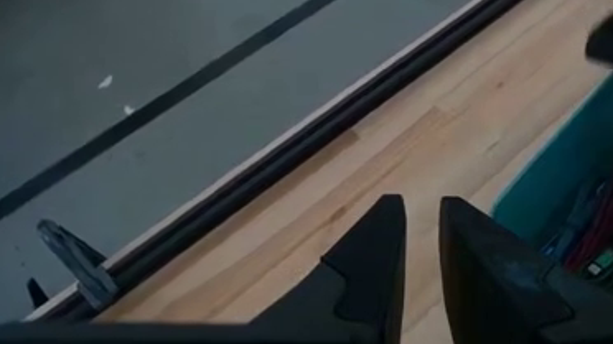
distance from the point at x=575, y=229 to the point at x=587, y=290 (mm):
365
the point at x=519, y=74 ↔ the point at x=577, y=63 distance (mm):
60
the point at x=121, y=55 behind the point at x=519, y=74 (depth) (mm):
1402
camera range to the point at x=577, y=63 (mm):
498
